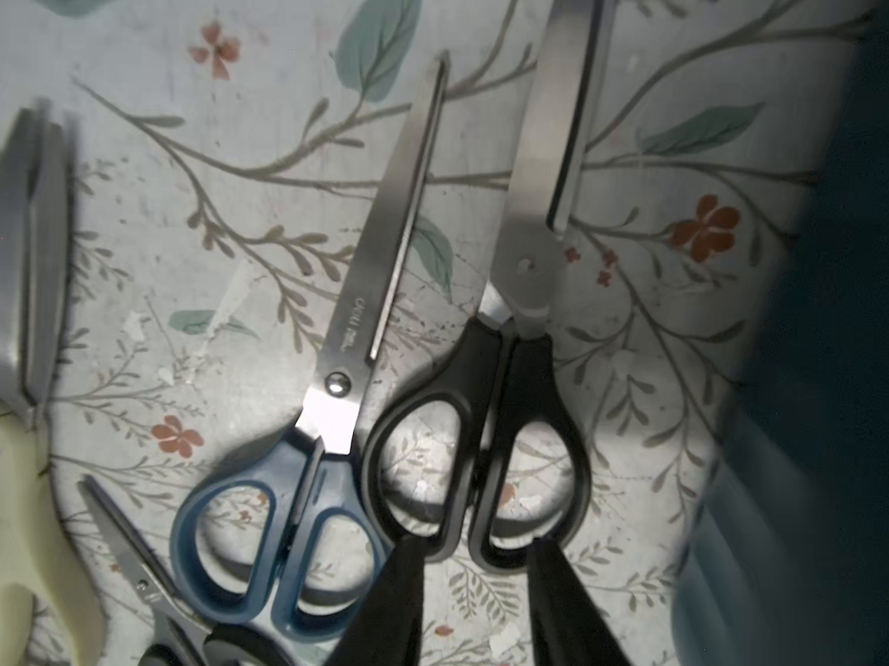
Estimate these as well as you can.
the blue-handled scissors at column 305, row 471 ahead of fingertips along the gripper's pointing direction ... 25 millimetres
the blue-handled scissors at column 305, row 471 sideways distance from gripper ... 53 millimetres left
up/down move to align with the blue-handled scissors at column 305, row 471 (tool frame) ... 1 millimetre up
